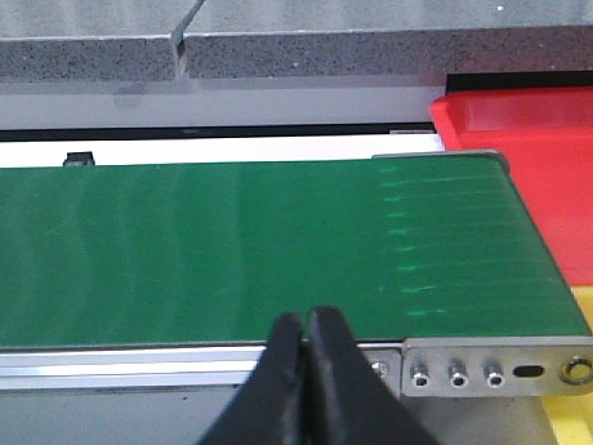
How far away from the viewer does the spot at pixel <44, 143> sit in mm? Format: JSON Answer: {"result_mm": 568}
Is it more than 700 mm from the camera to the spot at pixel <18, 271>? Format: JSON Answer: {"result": false}
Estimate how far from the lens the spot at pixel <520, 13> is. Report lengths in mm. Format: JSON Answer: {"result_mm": 519}
